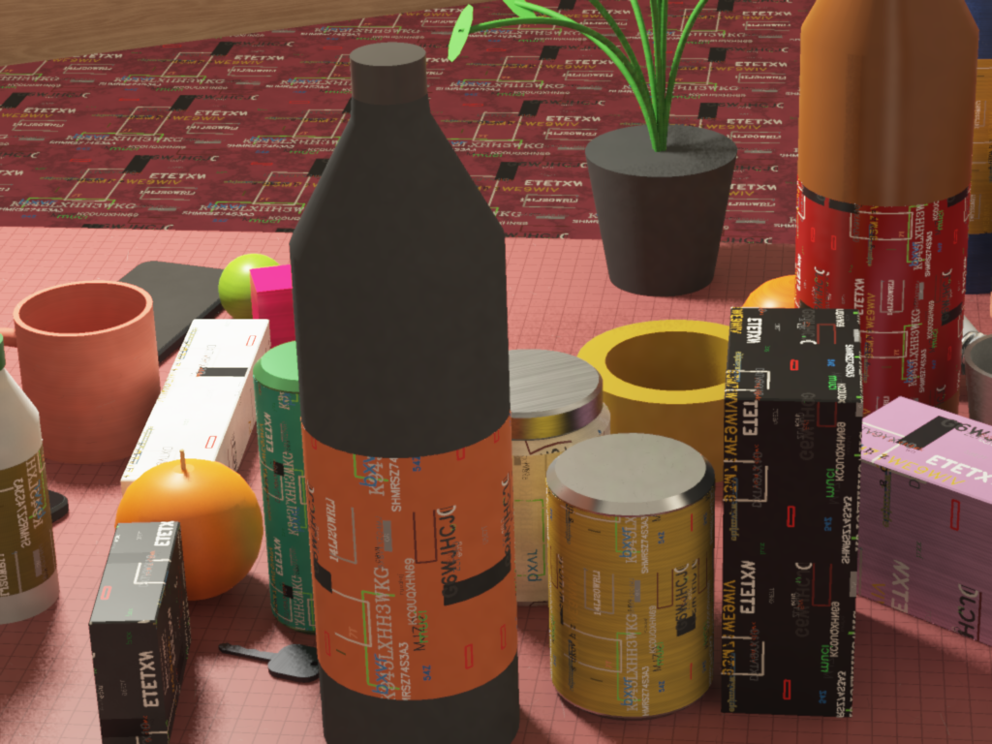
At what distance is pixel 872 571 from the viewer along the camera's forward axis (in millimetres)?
1193

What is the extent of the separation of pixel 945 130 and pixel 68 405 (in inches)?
19.02

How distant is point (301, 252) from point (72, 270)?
63.5 centimetres

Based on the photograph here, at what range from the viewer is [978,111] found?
1.476m

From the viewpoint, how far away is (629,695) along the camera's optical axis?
1.101 metres

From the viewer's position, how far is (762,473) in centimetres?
106.1

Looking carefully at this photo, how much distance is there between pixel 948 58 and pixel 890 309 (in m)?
0.132

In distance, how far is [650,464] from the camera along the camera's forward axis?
1096mm

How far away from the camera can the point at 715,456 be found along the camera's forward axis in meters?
1.307

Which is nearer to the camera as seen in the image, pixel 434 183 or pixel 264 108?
pixel 434 183

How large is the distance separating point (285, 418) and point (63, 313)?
0.299 meters

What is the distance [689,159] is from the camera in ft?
4.966

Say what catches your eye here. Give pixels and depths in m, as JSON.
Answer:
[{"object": "box", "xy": [140, 634], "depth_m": 1.078}, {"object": "can", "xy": [631, 575], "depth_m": 1.075}]

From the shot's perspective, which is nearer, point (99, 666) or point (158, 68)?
point (99, 666)

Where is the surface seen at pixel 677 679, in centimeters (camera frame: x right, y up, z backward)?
(8.0, -13.6, -110.3)

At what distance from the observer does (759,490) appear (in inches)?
41.92

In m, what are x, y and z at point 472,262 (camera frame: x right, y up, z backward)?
(-0.009, 0.043, -0.988)

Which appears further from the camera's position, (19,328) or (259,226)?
(259,226)
